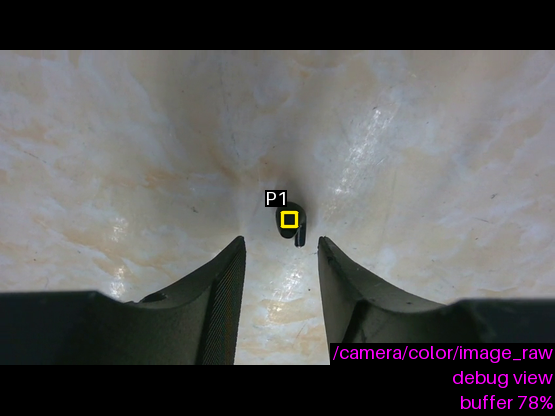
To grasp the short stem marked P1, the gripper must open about 1.5 centimeters.
